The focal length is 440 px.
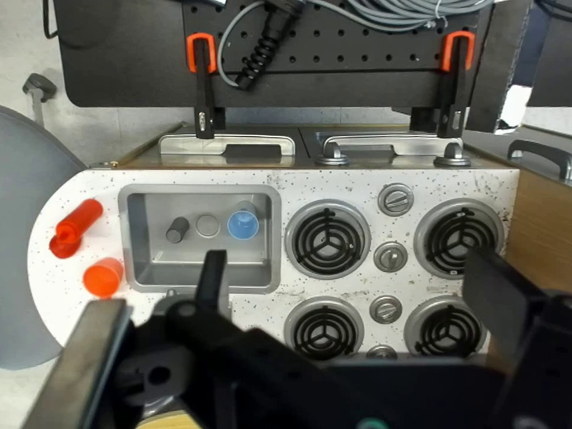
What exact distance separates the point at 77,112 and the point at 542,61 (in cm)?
108.9

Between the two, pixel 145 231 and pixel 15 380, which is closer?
pixel 145 231

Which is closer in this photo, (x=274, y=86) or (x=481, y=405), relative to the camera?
(x=481, y=405)

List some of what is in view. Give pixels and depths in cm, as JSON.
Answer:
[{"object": "bottle", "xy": [81, 220], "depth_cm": 60.8}]

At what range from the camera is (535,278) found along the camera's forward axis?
613mm

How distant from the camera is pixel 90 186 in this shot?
2.157 ft

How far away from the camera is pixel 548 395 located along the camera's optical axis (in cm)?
7.7

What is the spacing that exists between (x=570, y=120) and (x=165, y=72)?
1154 mm

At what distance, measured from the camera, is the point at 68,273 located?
2.309 feet

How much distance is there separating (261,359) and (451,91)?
0.442m

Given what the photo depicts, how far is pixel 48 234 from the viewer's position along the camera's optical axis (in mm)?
686

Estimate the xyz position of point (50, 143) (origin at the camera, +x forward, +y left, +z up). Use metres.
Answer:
(0.741, 0.404, 0.123)

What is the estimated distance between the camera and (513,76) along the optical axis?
0.461 m

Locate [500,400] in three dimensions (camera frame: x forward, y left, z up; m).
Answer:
(0.075, -0.036, -0.032)

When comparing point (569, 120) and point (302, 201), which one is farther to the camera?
point (569, 120)

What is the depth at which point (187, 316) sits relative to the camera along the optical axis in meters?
0.109

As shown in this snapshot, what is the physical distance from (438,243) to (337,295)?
177 millimetres

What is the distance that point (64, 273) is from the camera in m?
0.704
